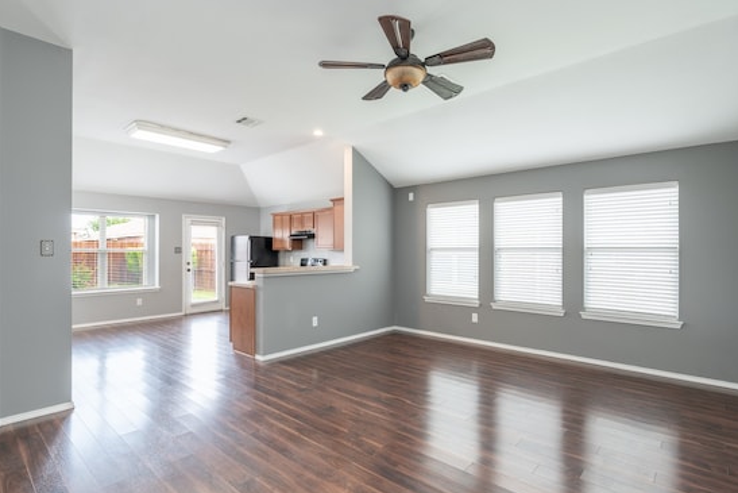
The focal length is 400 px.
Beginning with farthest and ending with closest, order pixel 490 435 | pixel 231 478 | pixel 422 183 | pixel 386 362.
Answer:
pixel 422 183 → pixel 386 362 → pixel 490 435 → pixel 231 478

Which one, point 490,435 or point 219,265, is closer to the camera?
point 490,435

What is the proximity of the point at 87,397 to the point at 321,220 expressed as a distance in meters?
4.71

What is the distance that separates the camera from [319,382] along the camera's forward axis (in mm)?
3915

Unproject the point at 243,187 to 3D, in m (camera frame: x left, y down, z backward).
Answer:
(2.59, -1.23, -8.13)

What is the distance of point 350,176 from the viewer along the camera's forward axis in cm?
577

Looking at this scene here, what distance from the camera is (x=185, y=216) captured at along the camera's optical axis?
7988mm

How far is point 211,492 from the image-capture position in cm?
213

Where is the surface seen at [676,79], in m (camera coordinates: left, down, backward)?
(-2.51, -1.36, -3.25)

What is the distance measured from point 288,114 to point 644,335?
15.0 ft

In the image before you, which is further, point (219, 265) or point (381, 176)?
point (219, 265)

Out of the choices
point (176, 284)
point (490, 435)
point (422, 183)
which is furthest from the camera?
point (176, 284)

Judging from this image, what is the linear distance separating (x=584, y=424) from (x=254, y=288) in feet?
11.8

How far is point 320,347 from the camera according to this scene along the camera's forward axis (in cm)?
522

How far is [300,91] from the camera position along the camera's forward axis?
12.8ft

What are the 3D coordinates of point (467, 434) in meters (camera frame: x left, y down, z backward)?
(-0.70, 1.33, -2.83)

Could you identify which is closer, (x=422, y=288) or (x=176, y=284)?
(x=422, y=288)

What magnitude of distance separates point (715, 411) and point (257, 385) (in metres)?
3.93

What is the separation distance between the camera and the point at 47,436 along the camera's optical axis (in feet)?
8.95

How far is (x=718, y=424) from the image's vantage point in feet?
9.81

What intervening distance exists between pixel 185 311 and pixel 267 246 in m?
2.08

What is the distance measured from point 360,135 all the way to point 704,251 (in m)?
3.99

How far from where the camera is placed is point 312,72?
3.50m
